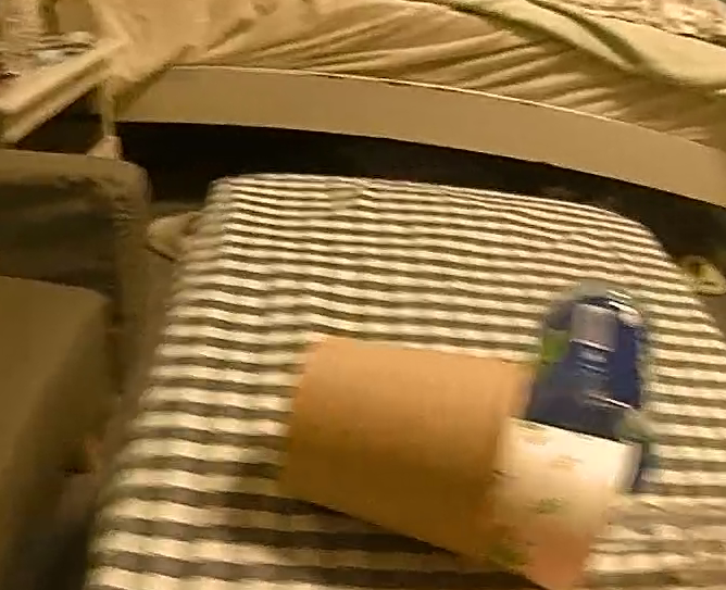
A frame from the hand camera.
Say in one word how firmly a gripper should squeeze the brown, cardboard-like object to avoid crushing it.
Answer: Gently
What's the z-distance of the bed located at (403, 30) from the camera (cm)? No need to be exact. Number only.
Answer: 137
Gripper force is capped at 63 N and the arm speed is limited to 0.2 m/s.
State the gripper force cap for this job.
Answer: 63 N
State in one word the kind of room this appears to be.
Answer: Bedroom
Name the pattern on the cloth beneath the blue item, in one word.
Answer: Striped
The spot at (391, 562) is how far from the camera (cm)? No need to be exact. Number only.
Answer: 27
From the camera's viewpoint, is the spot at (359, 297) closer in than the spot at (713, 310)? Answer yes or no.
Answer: Yes
